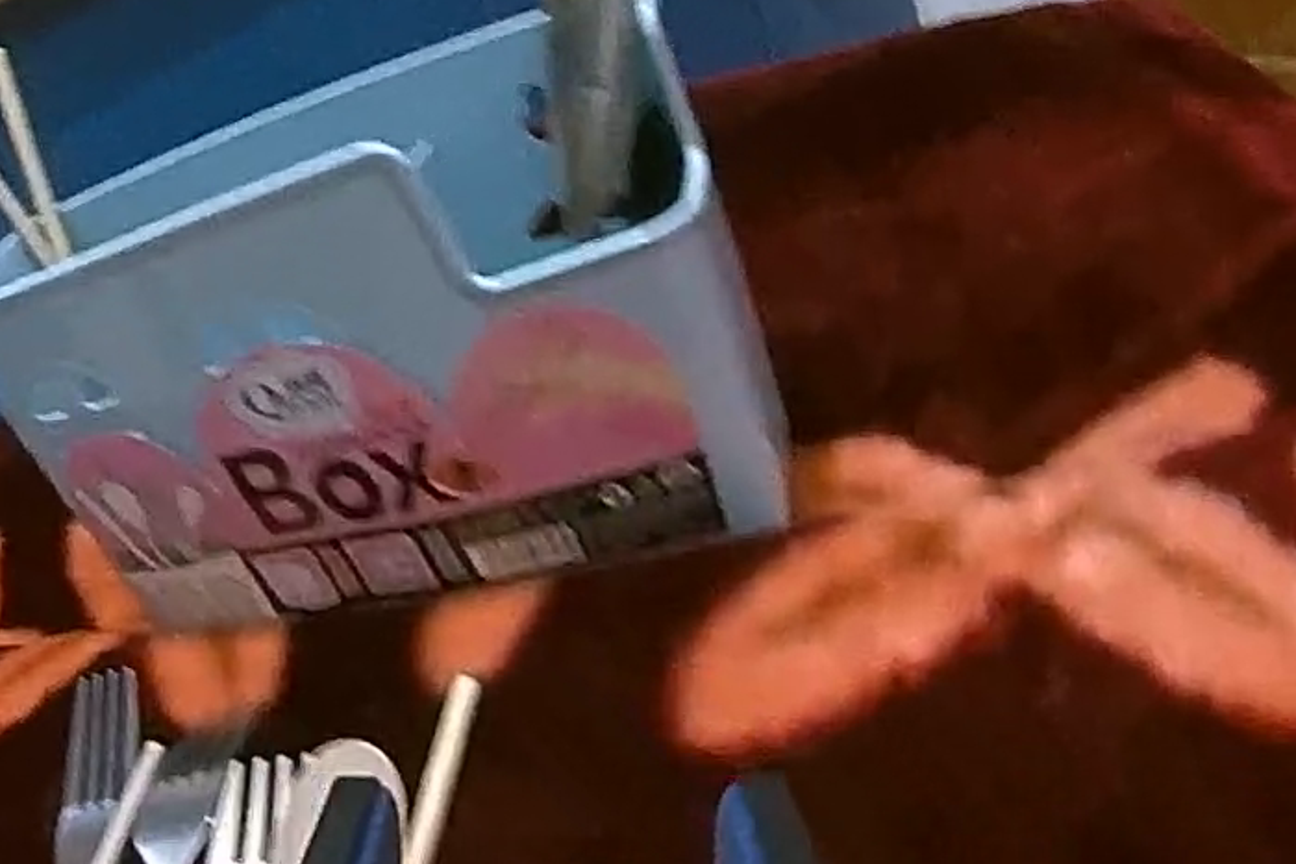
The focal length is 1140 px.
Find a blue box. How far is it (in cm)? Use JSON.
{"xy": [306, 367], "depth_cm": 23.9}
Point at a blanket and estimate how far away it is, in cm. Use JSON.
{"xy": [1211, 626], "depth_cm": 18.1}
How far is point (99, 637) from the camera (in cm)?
32.1
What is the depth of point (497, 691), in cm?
24.2
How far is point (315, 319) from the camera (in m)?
0.233
